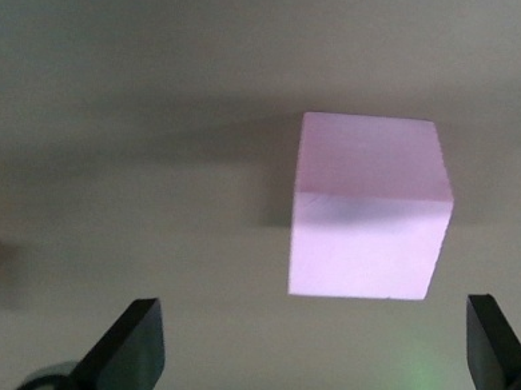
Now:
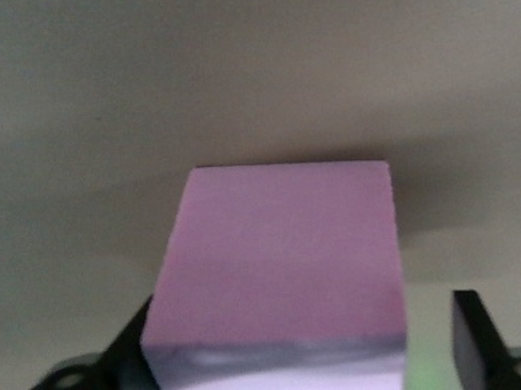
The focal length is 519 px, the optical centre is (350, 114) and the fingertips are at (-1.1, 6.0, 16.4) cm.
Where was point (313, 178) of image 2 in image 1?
[387, 126]
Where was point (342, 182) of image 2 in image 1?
[407, 131]
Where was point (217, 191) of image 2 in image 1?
[322, 127]
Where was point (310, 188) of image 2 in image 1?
[386, 131]
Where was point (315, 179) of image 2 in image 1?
[389, 127]
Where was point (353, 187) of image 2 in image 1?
[415, 135]
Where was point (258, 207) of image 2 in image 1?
[353, 137]
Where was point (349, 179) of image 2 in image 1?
[411, 130]
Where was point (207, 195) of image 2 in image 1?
[316, 128]
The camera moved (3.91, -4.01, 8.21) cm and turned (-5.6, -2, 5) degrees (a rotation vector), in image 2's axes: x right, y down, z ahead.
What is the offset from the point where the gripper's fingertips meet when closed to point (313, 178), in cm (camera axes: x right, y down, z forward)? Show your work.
In image 1: (387, 126)
Lens distortion: small
With the camera's turn undone = (387, 126) rotated by (5.6, 2, -5) degrees = (404, 71)
Shift in y = 71 - 178 = -107 px
Pixels from centre = 71 - 114 = -43 px
Depth = (focal length * move down - pixels from centre * move ahead) / shift = (519 * (-4.01) - (-43) * 8.21) / (-107) = (-2081.19 - (-353.03)) / (-107) = -1728.16 / (-107) = 16.2 cm
Right of the camera = (x - centre x) * depth / focal length = (313 - 350) * 16.2 / 519 = -1.2 cm
Down from the camera = (y - centre y) * depth / focal length = (178 - 114) * 16.2 / 519 = 2.0 cm
From the fingertips = (right, down, depth) - fingertips = (-1.2, 2.0, 16.2) - (-1.1, 6.0, 16.4) = (-0.1, -4.0, -0.2) cm
Would closing now pinch that exact spot? no
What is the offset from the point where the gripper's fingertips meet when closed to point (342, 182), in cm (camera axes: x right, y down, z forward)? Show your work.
In image 1: (407, 131)
Lens distortion: small
With the camera's turn undone = (407, 131) rotated by (5.6, 2, -5) degrees = (425, 74)
Shift in y = 74 - 182 = -108 px
Pixels from centre = 74 - 114 = -40 px
Depth = (focal length * move down - pixels from centre * move ahead) / shift = (519 * (-4.01) - (-40) * 8.21) / (-108) = (-2081.19 - (-328.4)) / (-108) = -1752.79 / (-108) = 16.2 cm
Right of the camera = (x - centre x) * depth / focal length = (342 - 350) * 16.2 / 519 = -0.2 cm
Down from the camera = (y - centre y) * depth / focal length = (182 - 114) * 16.2 / 519 = 2.1 cm
From the fingertips = (right, down, depth) - fingertips = (-0.2, 2.1, 16.2) - (-1.1, 6.0, 16.4) = (0.9, -3.9, -0.2) cm
Would closing now pinch that exact spot? no
